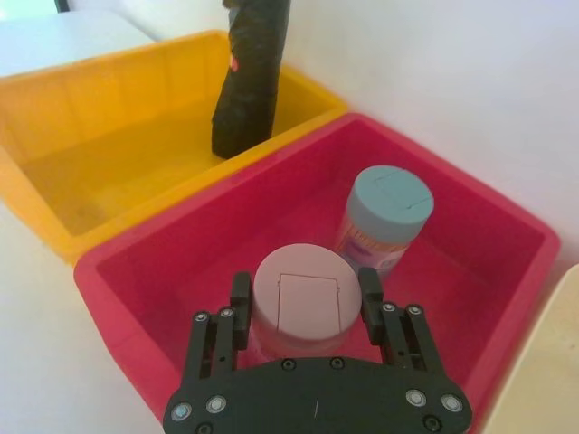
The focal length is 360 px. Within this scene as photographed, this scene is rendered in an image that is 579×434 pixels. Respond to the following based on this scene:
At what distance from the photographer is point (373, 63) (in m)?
0.278

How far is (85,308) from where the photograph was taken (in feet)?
0.748

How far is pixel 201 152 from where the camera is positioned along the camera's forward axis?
1.107 ft

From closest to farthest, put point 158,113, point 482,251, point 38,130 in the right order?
point 482,251
point 38,130
point 158,113

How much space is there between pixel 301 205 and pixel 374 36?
14.2cm

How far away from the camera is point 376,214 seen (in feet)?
0.657

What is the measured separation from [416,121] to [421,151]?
0.082 feet

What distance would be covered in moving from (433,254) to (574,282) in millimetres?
91

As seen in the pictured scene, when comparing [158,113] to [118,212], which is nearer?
[118,212]

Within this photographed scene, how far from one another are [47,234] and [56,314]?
7.2 cm

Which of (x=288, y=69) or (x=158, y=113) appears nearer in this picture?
(x=288, y=69)

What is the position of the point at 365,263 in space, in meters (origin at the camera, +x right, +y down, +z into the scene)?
(0.051, 0.030, 0.233)

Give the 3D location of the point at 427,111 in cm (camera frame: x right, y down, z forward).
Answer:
(10.6, -8.0, 26.7)

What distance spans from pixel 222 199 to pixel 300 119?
145 mm

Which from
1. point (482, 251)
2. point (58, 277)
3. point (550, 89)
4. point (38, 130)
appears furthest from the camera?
point (38, 130)

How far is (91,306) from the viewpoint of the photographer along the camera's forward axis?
160 mm

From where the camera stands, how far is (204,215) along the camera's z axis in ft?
0.698

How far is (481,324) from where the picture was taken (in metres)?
0.210

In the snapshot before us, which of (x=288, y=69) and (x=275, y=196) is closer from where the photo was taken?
(x=275, y=196)

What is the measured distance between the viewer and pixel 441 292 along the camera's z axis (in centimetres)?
26.4

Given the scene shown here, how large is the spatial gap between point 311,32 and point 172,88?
0.488 feet

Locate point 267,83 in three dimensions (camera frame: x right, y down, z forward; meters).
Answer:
(-0.015, -0.105, 0.280)

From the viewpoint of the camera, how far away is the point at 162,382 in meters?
0.142
